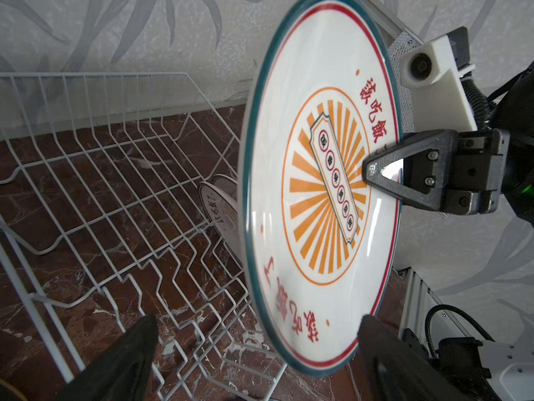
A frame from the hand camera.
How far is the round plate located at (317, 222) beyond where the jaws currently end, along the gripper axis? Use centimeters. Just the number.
5.1
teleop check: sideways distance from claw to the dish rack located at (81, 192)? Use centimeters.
left: 26.6
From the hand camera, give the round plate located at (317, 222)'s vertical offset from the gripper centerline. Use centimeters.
up: 1.8
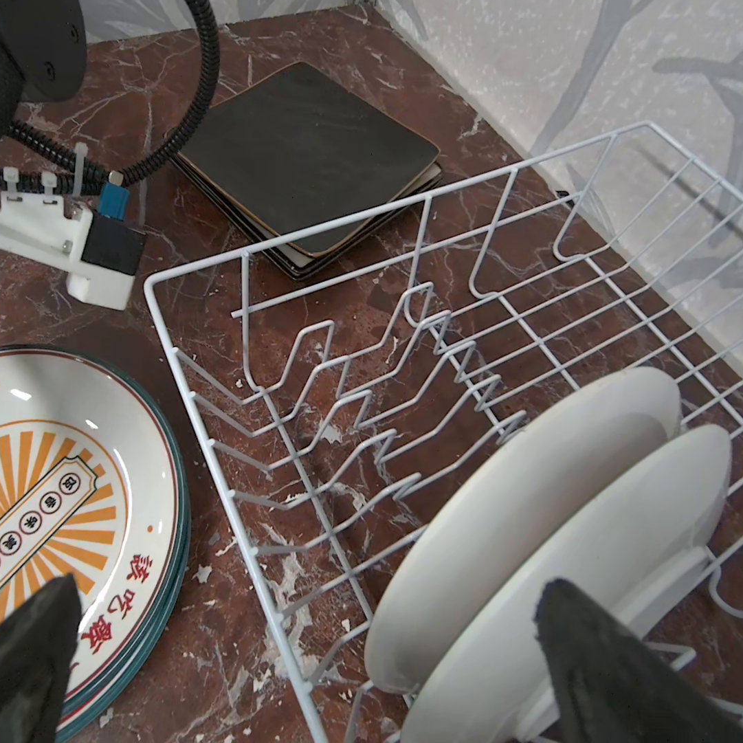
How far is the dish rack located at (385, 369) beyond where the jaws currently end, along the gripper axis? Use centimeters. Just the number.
27.0
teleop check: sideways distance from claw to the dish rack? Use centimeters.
right: 7.3
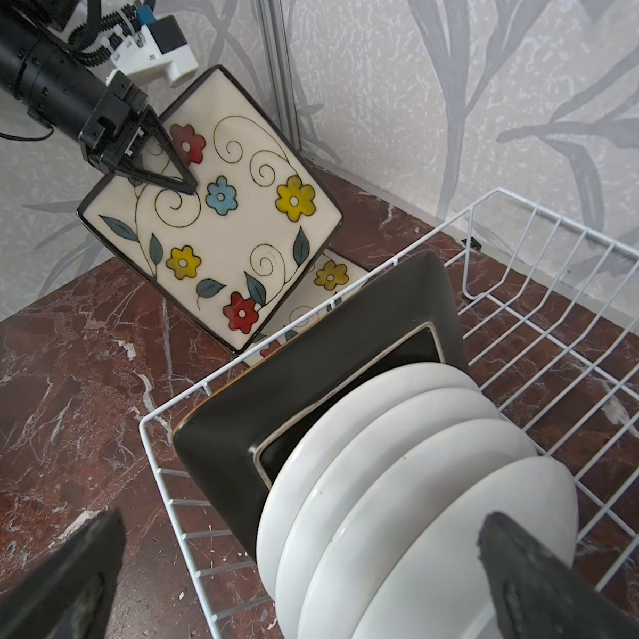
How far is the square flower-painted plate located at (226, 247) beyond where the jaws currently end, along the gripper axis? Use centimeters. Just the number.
33.5
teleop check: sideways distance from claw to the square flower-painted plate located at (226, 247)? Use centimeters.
left: 7.4
